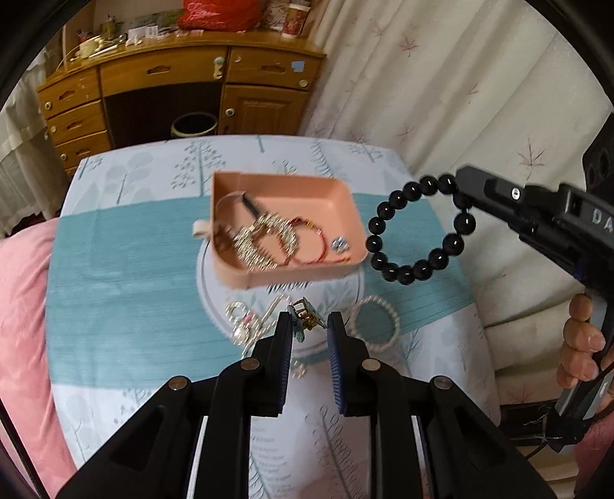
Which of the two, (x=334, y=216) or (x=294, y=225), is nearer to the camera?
(x=294, y=225)

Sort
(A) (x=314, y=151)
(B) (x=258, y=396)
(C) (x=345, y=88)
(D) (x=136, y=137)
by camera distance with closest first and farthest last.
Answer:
(B) (x=258, y=396) < (A) (x=314, y=151) < (C) (x=345, y=88) < (D) (x=136, y=137)

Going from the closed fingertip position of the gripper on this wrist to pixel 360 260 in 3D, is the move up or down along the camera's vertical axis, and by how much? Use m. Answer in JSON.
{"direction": "up", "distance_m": 0.034}

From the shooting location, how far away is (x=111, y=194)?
243 mm

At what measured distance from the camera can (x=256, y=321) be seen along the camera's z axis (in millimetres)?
240

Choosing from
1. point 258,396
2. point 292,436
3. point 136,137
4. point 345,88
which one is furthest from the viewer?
point 136,137

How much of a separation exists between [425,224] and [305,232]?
0.809ft

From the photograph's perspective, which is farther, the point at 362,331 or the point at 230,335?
the point at 362,331

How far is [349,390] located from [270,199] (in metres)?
0.28

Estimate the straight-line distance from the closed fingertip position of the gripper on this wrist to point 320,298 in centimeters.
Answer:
14.4

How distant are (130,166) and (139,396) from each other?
0.32 meters

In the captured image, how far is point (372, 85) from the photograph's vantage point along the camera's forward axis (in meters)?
0.48

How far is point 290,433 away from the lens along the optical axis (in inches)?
7.69

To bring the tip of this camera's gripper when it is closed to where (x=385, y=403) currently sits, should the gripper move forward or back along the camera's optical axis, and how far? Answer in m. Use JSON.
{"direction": "back", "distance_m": 0.076}

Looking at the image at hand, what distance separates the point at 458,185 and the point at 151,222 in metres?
0.31

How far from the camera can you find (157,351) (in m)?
0.19

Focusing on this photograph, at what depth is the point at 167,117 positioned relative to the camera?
0.94m

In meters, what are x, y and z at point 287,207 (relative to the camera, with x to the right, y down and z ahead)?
(-0.025, -0.072, 0.316)

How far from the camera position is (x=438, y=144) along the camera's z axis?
0.42 metres

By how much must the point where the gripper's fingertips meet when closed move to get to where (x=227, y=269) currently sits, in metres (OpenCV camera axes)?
(-0.071, -0.026, 0.078)

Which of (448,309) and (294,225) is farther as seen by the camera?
(448,309)

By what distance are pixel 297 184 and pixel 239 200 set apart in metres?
0.08

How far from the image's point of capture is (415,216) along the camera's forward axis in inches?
15.71

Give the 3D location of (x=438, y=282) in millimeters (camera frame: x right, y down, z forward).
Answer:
(221, 37, 347)

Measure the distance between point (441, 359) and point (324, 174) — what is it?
1.133ft

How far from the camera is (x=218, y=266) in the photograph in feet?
0.71

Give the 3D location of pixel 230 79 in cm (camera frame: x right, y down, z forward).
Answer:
(-26.9, -64.6, 63.0)
